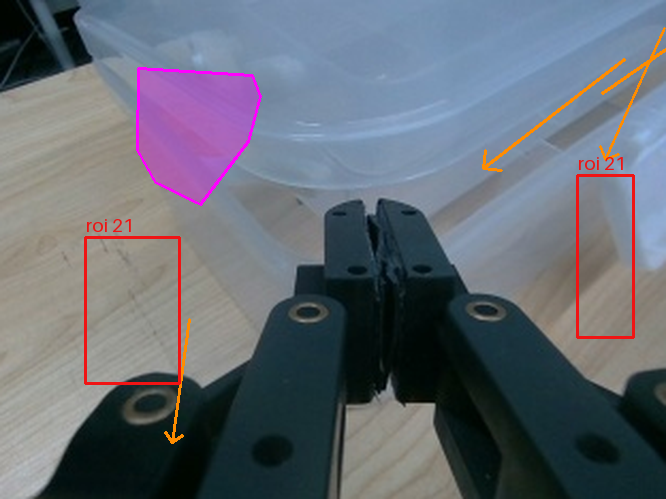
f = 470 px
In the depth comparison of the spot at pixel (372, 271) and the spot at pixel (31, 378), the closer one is the spot at pixel (372, 271).
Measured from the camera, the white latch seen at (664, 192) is 19.1 cm away.
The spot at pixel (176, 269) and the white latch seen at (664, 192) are 23.5 cm apart.
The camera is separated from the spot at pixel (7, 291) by 24.4 cm.
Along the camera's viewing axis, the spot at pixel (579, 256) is 25.2 cm out.
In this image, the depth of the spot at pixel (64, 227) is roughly 27.3 cm.
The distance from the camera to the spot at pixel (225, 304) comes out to 23.8 cm.
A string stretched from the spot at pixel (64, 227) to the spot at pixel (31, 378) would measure 9.6 cm.
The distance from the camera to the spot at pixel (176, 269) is 25.2 cm.
